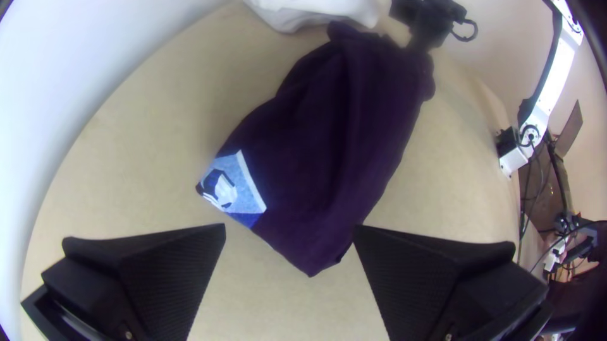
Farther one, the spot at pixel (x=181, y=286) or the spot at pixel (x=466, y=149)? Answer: The spot at pixel (x=466, y=149), by depth.
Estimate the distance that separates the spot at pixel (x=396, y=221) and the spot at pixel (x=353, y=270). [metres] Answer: Estimated: 0.073 m.
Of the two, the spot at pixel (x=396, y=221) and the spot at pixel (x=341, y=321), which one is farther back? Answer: It would be the spot at pixel (x=396, y=221).
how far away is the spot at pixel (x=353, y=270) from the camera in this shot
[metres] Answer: Around 0.193 m.
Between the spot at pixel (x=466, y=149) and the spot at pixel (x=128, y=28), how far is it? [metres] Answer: The distance is about 0.732 m.
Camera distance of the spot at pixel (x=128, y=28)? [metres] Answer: Around 0.311 m.
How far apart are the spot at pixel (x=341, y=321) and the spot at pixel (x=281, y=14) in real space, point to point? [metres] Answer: Estimated: 0.439 m.
